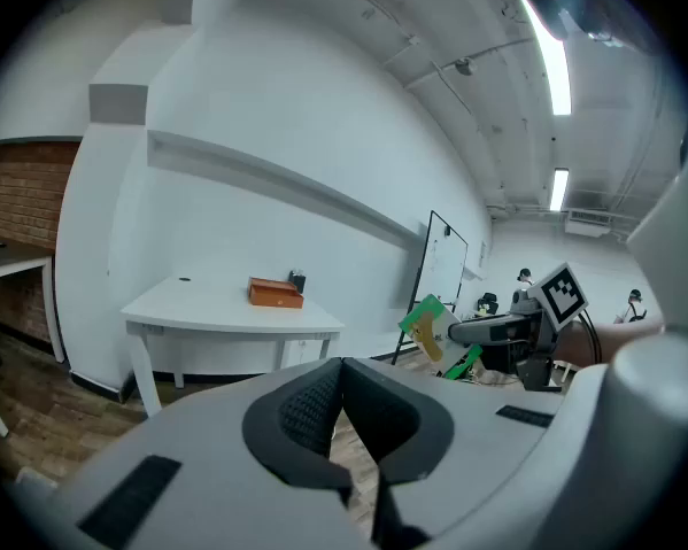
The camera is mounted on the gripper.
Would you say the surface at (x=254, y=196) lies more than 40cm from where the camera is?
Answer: Yes.
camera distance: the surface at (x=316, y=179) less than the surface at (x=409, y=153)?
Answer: Yes.
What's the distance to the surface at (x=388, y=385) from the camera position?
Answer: 7cm.
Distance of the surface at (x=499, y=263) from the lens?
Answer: 410cm.
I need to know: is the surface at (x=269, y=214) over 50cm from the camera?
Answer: Yes.
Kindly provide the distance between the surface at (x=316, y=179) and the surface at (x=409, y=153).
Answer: 122cm.
